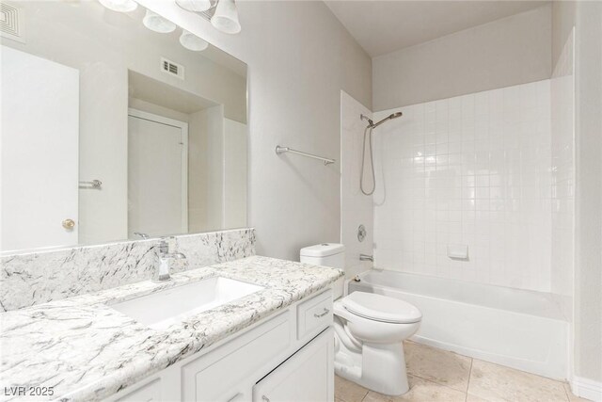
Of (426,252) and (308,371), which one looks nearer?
(308,371)

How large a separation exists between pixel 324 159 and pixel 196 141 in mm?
1010

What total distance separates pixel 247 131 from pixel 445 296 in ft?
7.21

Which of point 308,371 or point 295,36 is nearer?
point 308,371

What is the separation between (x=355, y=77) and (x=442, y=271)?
6.51 feet

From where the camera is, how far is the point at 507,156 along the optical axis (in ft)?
7.67

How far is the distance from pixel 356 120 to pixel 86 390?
2574 millimetres

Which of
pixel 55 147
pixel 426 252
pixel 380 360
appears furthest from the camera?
pixel 426 252

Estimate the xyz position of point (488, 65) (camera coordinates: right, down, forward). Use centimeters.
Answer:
(164, -118, 244)

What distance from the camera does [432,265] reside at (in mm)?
2645

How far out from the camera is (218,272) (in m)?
1.11

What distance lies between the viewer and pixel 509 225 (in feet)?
7.64

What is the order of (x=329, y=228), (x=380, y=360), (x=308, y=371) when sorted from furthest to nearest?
1. (x=329, y=228)
2. (x=380, y=360)
3. (x=308, y=371)

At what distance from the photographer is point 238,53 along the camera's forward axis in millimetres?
1432

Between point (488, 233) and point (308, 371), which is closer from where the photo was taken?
point (308, 371)

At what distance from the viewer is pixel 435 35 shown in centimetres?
259

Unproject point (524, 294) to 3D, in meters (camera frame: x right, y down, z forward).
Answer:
(1.73, 0.72, 2.15)

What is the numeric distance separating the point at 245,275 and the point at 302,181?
944mm

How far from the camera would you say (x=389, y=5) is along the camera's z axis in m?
2.17

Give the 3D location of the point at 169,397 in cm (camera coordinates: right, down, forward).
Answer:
(-26, 39, 56)

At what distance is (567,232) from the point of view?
1.72 meters

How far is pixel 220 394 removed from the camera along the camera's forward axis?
66 centimetres

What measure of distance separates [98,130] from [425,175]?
258 centimetres
